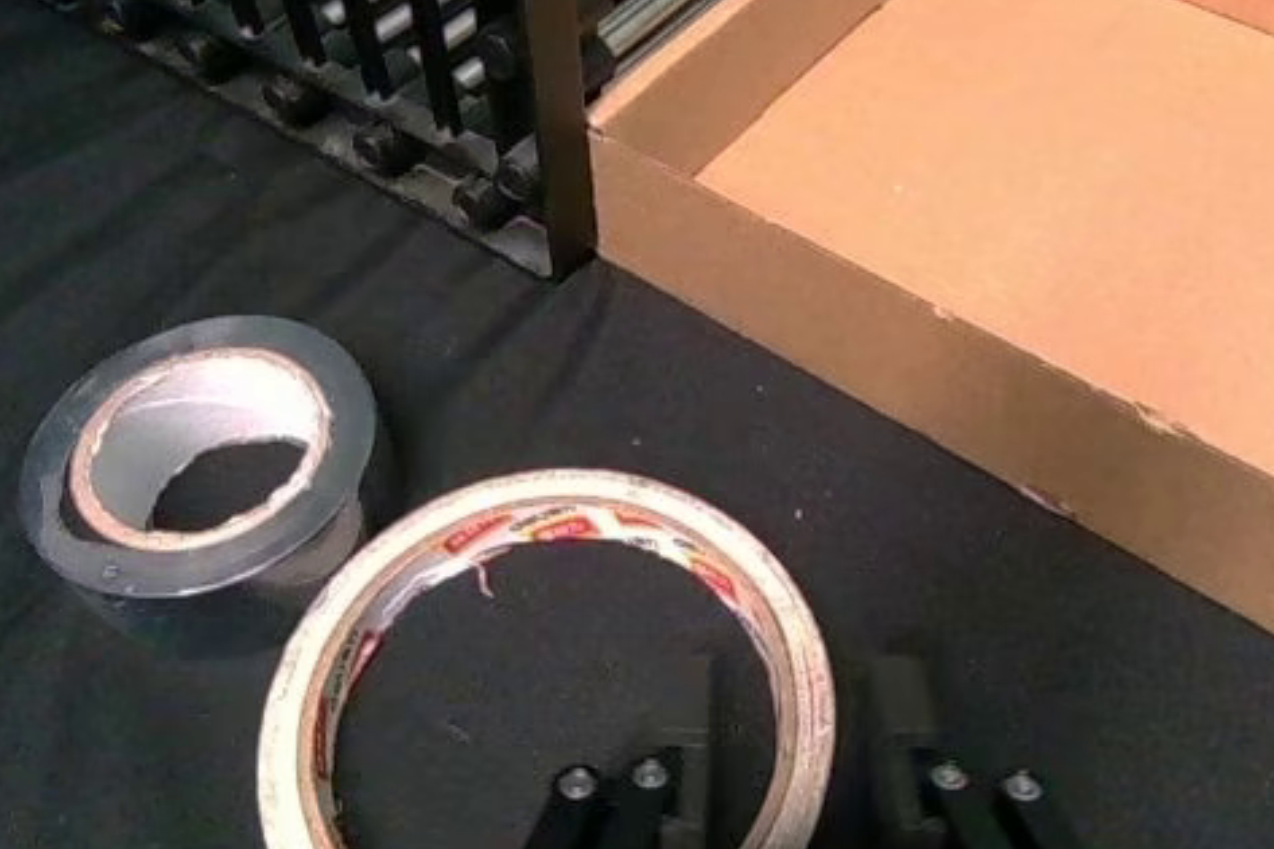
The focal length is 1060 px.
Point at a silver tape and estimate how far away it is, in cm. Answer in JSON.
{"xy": [219, 384], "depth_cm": 20.1}
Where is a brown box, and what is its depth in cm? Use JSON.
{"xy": [1164, 181], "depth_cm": 27.6}
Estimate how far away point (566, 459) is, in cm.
21.6
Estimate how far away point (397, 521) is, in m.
0.19
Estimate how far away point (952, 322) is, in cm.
19.5
